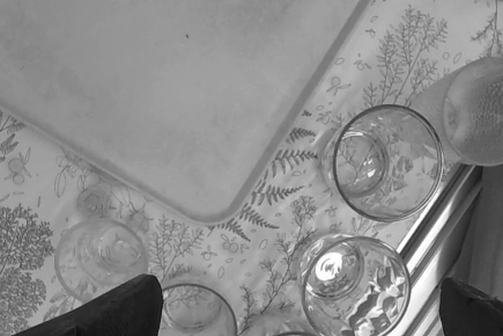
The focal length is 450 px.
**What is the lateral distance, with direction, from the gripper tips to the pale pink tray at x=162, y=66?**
left: 11.4 centimeters

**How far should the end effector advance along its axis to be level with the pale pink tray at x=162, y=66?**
25.8 centimeters

